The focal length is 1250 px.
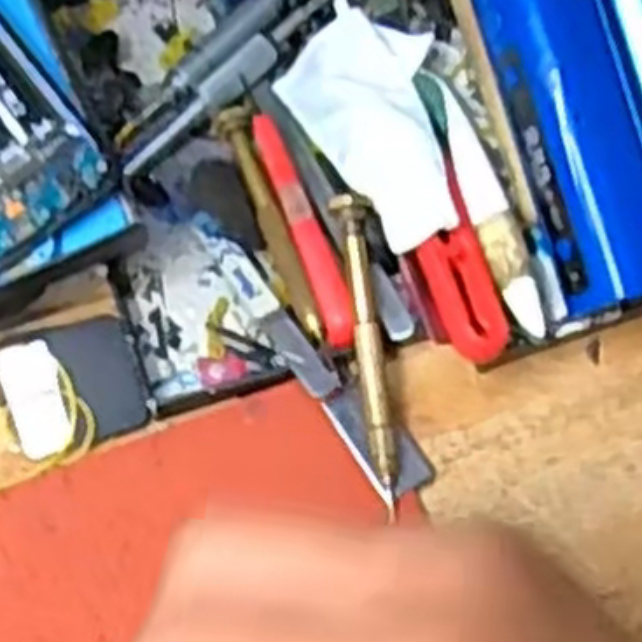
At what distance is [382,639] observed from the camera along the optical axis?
0.667 ft

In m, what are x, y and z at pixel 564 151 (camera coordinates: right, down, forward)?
(0.076, -0.053, 0.397)

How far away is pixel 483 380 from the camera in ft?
1.356

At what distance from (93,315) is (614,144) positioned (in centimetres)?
17.7

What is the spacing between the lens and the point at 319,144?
0.426 m

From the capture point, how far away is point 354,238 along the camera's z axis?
1.317 feet

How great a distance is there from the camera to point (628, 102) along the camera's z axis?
0.403 m

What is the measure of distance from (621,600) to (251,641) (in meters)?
0.207

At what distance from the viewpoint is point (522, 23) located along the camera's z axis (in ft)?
1.305

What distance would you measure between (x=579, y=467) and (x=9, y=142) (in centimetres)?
20.7

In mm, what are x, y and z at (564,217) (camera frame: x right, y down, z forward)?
(77, -32, 398)

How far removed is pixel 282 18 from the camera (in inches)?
17.78

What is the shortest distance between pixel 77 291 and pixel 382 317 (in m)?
0.103

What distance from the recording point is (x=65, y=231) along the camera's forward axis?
0.393 meters

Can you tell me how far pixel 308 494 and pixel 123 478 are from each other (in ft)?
0.194

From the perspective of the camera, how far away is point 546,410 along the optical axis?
0.409m

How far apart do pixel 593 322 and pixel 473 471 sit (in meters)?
0.061

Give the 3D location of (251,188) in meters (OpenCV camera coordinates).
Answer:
(-0.024, -0.045, 0.430)
